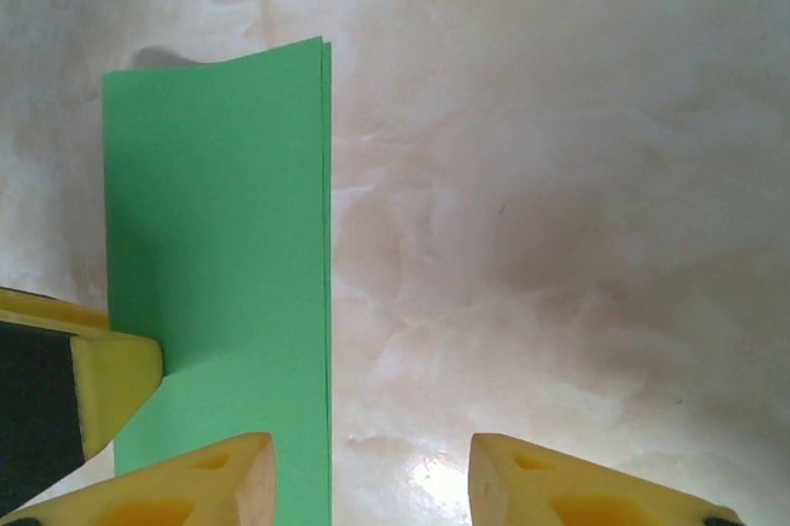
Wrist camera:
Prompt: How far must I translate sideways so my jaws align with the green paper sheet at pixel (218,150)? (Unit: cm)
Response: 4.7 cm to the left.

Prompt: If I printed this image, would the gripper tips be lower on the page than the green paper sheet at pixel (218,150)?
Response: Yes.

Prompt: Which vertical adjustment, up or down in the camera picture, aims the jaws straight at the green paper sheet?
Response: Camera frame says up.

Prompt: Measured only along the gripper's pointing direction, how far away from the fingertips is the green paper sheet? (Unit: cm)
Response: 10.2 cm ahead.

